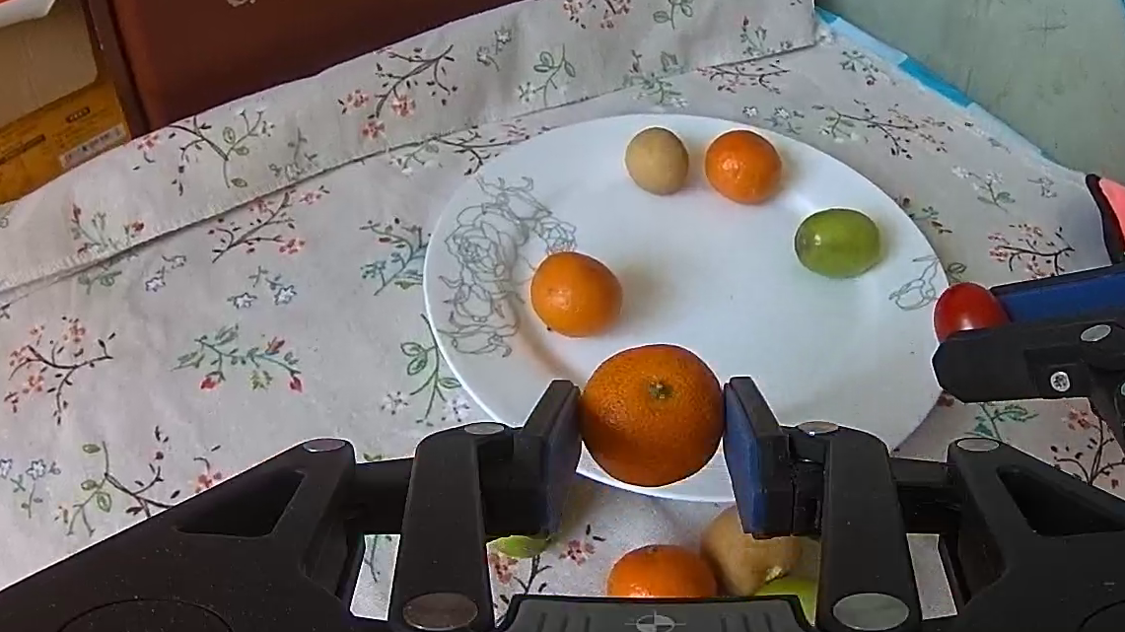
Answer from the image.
Query: If the gripper drifted off the large orange seen at (654, 403) and ended up over the green fruit seen at (834, 244), which way did it drift, left or right?
Result: right
Query: If objects in the photo were listed from top to bottom, which of the large orange seen at (654, 403) or the tangerine seen at (577, 297) would come later?
Result: the large orange
Query: To slide the green fruit seen at (834, 244) toward the centre of the photo, which side of it should you push on, right or left?
Result: right
Query: If the green fruit seen at (834, 244) gets picked up only if it is not closer to the camera than the large orange seen at (654, 403), does the green fruit seen at (834, 244) get picked up?
Result: yes
Query: If pixels are streamed from the bottom row upward, does the green fruit seen at (834, 244) arrive before the large orange seen at (654, 403)?
Result: no
